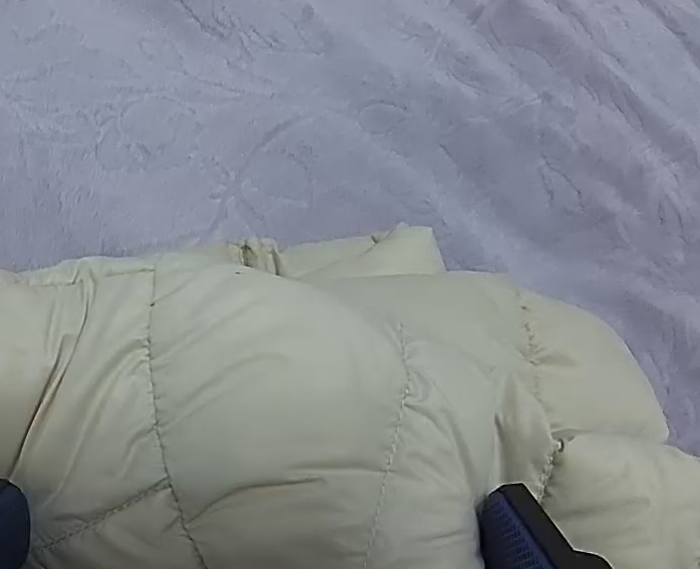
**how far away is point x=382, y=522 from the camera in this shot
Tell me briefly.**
Maybe 4.4 in.

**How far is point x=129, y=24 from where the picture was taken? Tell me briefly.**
8.2 in, roughly.

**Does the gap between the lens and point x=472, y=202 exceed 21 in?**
No.

